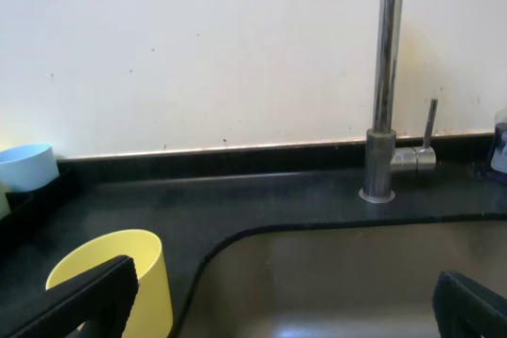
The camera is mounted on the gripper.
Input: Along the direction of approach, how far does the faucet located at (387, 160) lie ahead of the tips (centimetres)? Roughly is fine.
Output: Approx. 28 cm
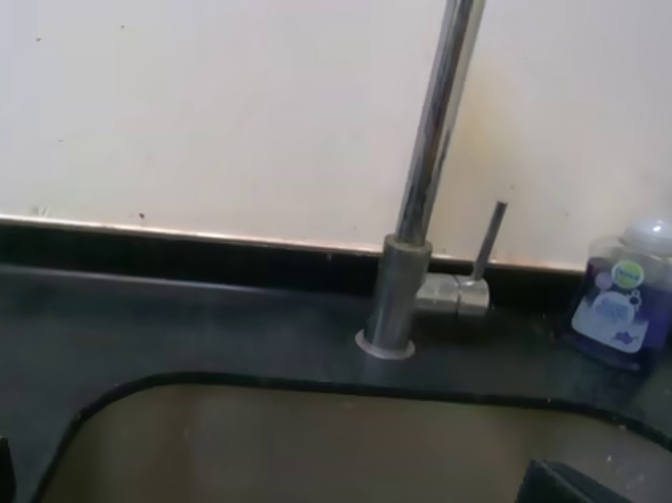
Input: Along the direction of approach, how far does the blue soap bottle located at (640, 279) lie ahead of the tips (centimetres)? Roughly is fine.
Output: Approx. 31 cm
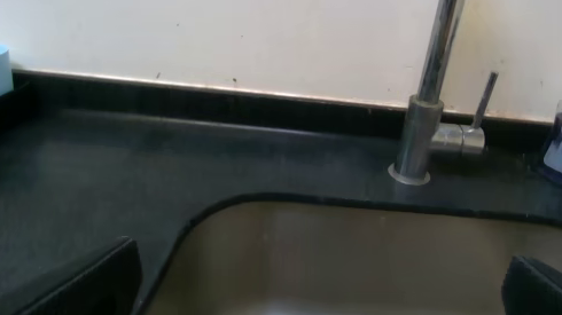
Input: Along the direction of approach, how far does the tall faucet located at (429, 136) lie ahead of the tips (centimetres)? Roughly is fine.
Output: Approx. 28 cm
